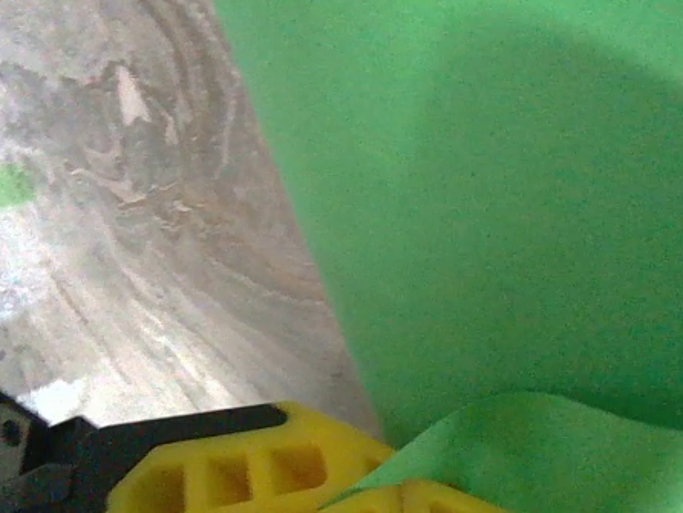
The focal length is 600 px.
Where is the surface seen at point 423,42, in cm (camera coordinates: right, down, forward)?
(1.3, -3.3, 9.2)

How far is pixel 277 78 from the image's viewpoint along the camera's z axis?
0.125m

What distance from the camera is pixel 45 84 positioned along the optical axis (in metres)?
0.260

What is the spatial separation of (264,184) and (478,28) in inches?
2.82

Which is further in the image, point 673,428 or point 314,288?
point 314,288

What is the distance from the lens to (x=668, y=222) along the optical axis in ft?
0.225

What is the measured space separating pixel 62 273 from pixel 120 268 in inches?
4.62

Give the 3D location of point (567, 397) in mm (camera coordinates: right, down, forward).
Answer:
(34, 21, 86)

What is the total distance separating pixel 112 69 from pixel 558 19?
15.9 centimetres

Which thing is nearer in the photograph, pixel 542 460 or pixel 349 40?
pixel 542 460

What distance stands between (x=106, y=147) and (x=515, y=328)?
17.9cm

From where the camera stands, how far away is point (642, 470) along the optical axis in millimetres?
70

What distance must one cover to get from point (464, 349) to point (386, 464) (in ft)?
0.080

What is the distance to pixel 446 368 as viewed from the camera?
0.358ft

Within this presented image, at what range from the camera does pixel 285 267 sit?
0.145 meters

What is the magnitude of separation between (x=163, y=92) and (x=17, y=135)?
201mm

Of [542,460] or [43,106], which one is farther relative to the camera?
[43,106]

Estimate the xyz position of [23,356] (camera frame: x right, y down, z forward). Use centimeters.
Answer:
(-31.8, 10.1, 62.4)

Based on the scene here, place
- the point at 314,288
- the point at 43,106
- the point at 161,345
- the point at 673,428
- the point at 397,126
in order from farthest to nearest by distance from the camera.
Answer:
the point at 43,106 → the point at 161,345 → the point at 314,288 → the point at 397,126 → the point at 673,428

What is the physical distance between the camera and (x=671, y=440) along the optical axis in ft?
0.220

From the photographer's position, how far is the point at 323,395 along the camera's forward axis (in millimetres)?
150

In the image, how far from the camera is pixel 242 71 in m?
0.135

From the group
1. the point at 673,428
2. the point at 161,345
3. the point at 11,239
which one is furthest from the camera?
the point at 11,239
